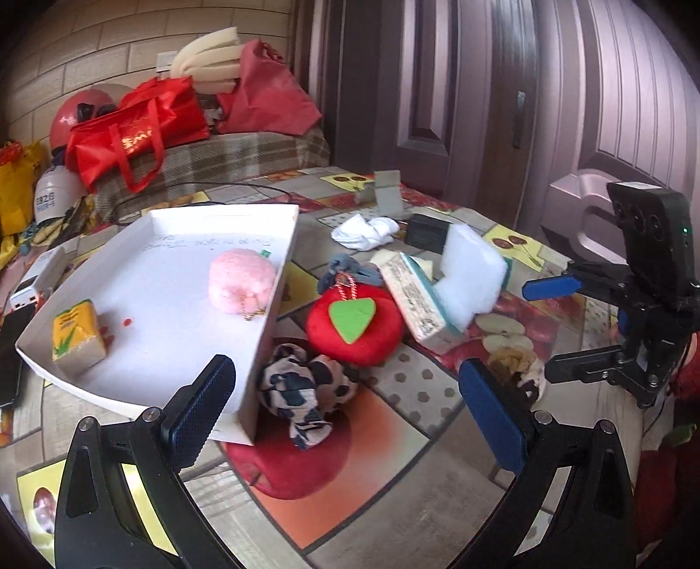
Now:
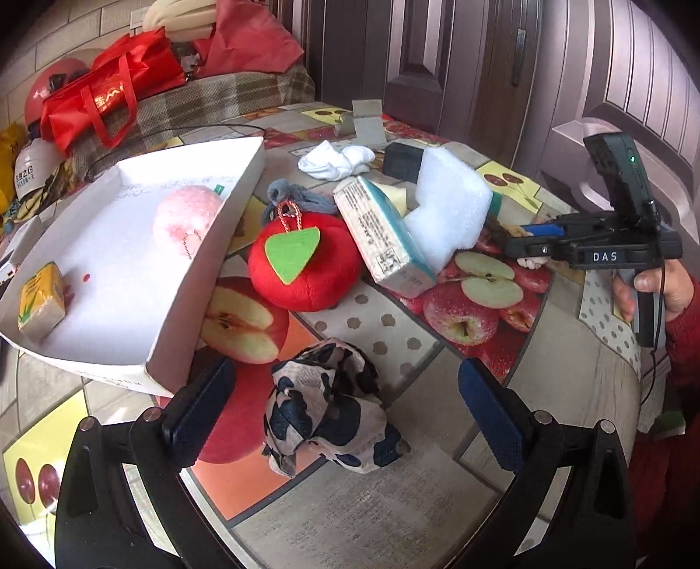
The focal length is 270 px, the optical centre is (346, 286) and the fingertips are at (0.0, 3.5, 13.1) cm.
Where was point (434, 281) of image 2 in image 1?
[460, 339]
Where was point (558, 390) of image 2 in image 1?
[566, 420]
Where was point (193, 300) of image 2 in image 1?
[262, 358]
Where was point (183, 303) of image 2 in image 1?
[257, 361]
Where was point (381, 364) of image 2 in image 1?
[425, 409]
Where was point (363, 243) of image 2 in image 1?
[406, 310]
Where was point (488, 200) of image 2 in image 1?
[504, 271]
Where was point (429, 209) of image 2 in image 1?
[455, 280]
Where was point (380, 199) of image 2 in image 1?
[418, 272]
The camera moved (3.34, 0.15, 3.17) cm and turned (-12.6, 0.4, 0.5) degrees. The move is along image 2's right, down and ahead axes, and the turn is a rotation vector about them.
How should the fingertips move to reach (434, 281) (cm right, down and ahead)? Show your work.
Match in image 1: (460, 339)
Lens distortion: too large to triangulate
Depth ~ 16.6 cm
Right of the camera ~ 5.6 cm
Down from the camera ~ -0.3 cm
Offset = (right, down, depth) - fingertips = (5.6, -0.3, 16.6) - (0.0, 3.5, 13.1) = (5.6, -3.8, 3.5) cm
Would the fingertips close on that exact spot? no
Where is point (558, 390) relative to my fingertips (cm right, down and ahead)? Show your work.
Match in image 1: (566, 420)
Lens distortion: too large to triangulate
Depth ~ 13.2 cm
Right of the camera ~ 14.5 cm
Down from the camera ~ 7.1 cm
Offset = (right, down, depth) - fingertips = (14.5, 7.1, 13.2) - (0.0, 3.5, 13.1) = (14.5, 3.6, 0.1) cm
Would the fingertips close on that exact spot? no
